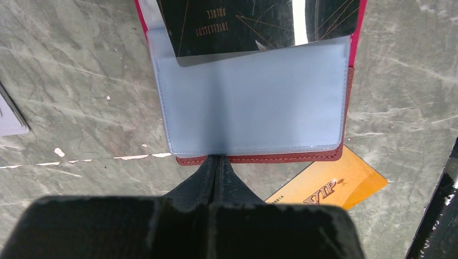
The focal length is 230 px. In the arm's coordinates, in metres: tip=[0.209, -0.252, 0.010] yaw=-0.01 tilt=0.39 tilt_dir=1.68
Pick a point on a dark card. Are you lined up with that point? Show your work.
Dark card: at (214, 26)
Where the gripper would land: (219, 154)
Offset right in the image ≈ 0.000 m
Offset up in the image ≈ 0.078 m
Image right, in the arm's axes = (cos(yaw), sin(yaw)) = (cos(-0.01), sin(-0.01)) = (1.000, -0.010)
Image up, in the arm's axes = (-sin(yaw), cos(yaw)) = (0.010, 1.000)
Move = offset right × image right + offset up × image up = 0.000 × (1.000, -0.010) + 0.078 × (0.010, 1.000) = (0.001, 0.078) m
Target = tip + move = (0.209, -0.252) + (0.001, 0.078) = (0.210, -0.174) m
Length of the move = √(0.001² + 0.078²) = 0.078 m
Lined up (within 0.02 m)? 0.078 ≥ 0.02, so no
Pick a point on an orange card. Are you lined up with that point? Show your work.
Orange card: at (337, 183)
Where the gripper would land: (219, 154)
Offset right in the image ≈ 0.082 m
Offset up in the image ≈ -0.021 m
Image right, in the arm's axes = (cos(yaw), sin(yaw)) = (cos(-0.01), sin(-0.01)) = (1.000, -0.010)
Image up, in the arm's axes = (-sin(yaw), cos(yaw)) = (0.010, 1.000)
Move = offset right × image right + offset up × image up = 0.082 × (1.000, -0.010) + (-0.021) × (0.010, 1.000) = (0.082, -0.022) m
Target = tip + move = (0.209, -0.252) + (0.082, -0.022) = (0.291, -0.274) m
Length of the move = √(0.082² + (-0.022)²) = 0.085 m
Lined up (within 0.02 m)? 0.085 ≥ 0.02, so no
